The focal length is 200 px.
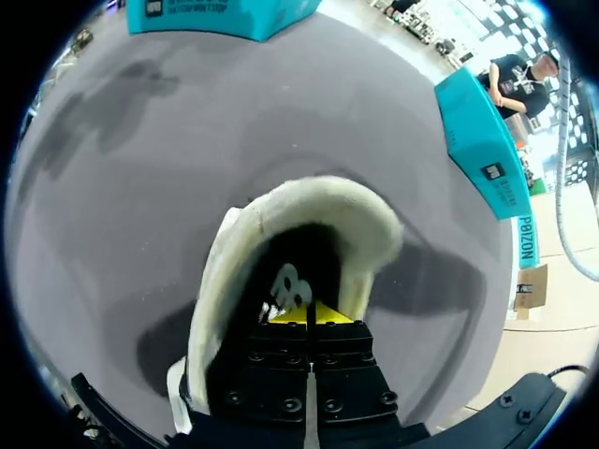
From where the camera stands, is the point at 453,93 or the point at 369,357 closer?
the point at 369,357

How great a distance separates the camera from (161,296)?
12.2 cm

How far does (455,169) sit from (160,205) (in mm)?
478

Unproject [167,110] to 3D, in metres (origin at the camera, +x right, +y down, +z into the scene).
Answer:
(-0.156, -0.128, 0.138)

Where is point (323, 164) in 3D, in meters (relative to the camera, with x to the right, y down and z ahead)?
(0.011, -0.068, 0.195)

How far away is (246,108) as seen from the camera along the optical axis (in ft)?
0.57

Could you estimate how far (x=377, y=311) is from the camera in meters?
0.20

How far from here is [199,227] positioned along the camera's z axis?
14.4 cm

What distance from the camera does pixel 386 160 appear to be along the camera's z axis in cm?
23.2

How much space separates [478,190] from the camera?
1.185 ft

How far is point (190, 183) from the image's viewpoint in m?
0.14

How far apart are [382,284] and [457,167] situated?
326mm

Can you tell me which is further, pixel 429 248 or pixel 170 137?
pixel 429 248

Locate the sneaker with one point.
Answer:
(299, 210)

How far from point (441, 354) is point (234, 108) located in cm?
46.8

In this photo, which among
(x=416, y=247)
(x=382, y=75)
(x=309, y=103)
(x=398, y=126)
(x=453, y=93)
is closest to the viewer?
(x=309, y=103)

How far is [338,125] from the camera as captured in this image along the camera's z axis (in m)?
0.21

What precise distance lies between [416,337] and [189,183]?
1.051 ft
